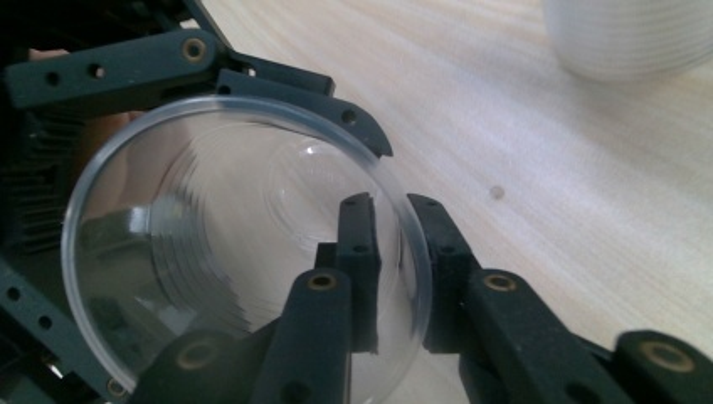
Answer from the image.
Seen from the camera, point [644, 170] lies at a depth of 13 centimetres.
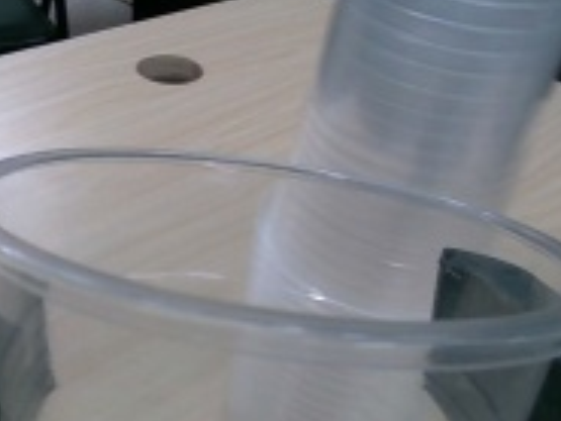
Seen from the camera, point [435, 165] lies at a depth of 16 centimetres.
